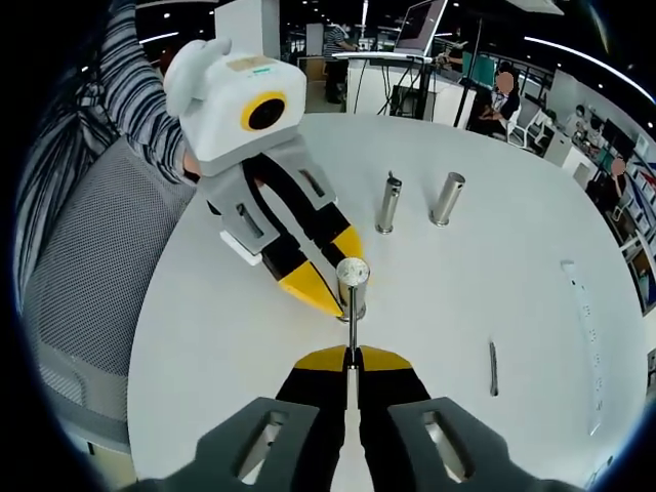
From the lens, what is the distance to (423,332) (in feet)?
0.542

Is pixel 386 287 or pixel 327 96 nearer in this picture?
pixel 386 287

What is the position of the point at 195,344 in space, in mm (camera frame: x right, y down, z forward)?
(-132, 84, 149)

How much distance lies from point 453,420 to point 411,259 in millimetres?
174

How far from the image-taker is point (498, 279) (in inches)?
7.68

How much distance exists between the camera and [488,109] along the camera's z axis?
4.789ft

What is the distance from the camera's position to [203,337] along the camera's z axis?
154mm

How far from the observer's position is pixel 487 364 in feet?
0.468

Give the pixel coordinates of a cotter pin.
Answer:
(352, 320)

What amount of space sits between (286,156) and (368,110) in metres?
2.008

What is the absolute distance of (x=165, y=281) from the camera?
0.183 m

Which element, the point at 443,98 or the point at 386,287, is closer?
the point at 386,287

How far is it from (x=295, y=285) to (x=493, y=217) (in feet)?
0.931

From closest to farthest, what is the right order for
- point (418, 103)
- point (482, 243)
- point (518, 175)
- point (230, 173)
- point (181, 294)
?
point (230, 173) → point (181, 294) → point (482, 243) → point (518, 175) → point (418, 103)

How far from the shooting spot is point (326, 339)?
162mm

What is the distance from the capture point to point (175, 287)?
0.592 feet

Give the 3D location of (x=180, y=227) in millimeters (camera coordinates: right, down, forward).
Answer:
(-216, -33, 231)

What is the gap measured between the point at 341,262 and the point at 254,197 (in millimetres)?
69
